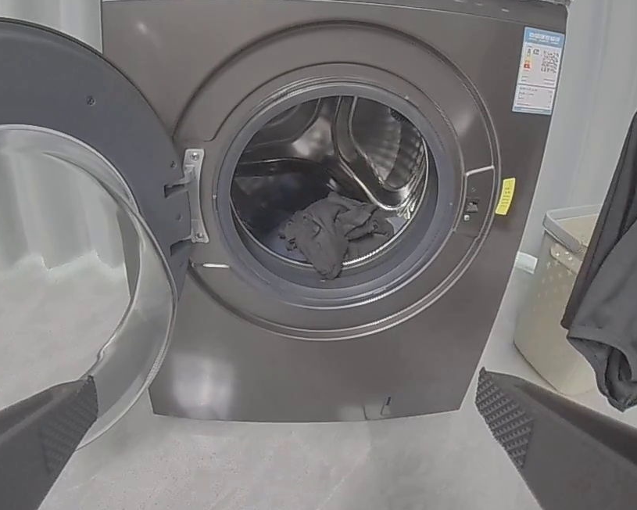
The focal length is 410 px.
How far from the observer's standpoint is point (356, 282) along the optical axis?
0.63m

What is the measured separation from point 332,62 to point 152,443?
27.95 inches

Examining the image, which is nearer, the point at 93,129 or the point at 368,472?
the point at 93,129

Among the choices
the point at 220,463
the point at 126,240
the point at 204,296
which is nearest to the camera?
the point at 126,240

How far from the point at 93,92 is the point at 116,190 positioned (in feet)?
0.33

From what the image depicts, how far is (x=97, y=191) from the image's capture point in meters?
0.36

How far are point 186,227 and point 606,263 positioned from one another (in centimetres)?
49.0

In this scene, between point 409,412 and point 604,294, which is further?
point 409,412

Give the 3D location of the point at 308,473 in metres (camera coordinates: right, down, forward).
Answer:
(-0.012, 0.387, 0.691)

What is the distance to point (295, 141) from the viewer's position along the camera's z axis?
784mm

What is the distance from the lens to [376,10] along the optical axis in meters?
0.41

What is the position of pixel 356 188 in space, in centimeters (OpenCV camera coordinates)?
(8.1, -13.9, 85.1)

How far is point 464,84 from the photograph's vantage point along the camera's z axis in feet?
1.55

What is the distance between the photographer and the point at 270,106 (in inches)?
18.03

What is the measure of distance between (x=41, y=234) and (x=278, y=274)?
345 mm

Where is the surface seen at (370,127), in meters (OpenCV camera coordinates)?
(0.107, -0.253, 0.792)

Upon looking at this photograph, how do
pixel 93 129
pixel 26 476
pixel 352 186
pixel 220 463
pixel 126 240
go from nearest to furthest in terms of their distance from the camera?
pixel 26 476 → pixel 93 129 → pixel 126 240 → pixel 220 463 → pixel 352 186

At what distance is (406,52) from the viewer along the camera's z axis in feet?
1.47

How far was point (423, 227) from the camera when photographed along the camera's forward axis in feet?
1.97

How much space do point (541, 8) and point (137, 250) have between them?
1.848ft

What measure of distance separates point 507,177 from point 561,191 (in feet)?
2.81

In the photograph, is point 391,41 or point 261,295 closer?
point 391,41

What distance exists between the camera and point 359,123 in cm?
78.2
